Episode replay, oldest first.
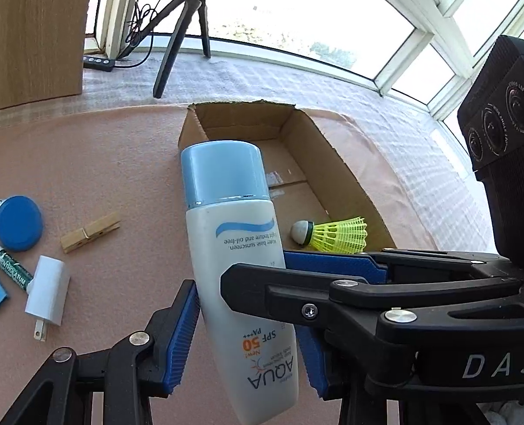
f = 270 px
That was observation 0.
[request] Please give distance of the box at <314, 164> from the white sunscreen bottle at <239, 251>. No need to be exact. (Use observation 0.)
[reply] ~27 cm.
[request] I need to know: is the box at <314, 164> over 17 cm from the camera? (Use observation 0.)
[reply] Yep.
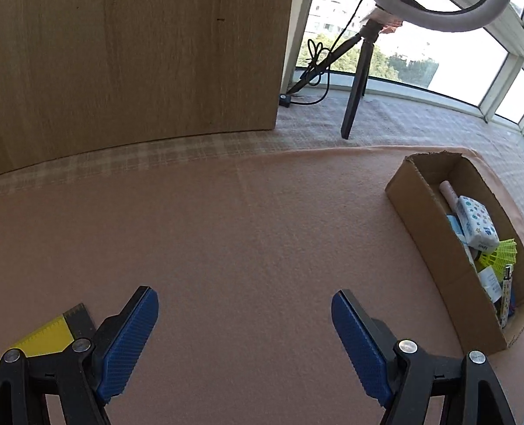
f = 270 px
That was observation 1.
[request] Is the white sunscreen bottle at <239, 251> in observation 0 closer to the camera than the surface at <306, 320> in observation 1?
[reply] Yep.
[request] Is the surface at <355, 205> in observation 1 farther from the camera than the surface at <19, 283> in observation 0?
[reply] Yep.
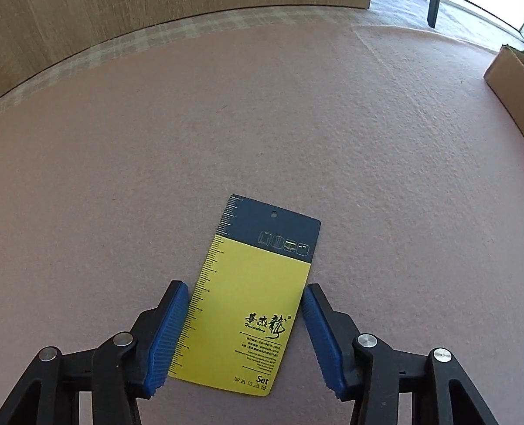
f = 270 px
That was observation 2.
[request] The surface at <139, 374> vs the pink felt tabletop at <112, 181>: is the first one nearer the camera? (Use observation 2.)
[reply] Yep.
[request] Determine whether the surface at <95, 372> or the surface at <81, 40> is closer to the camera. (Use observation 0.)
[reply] The surface at <95, 372>.
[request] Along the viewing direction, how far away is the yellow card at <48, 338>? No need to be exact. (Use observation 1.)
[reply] ~16 cm.
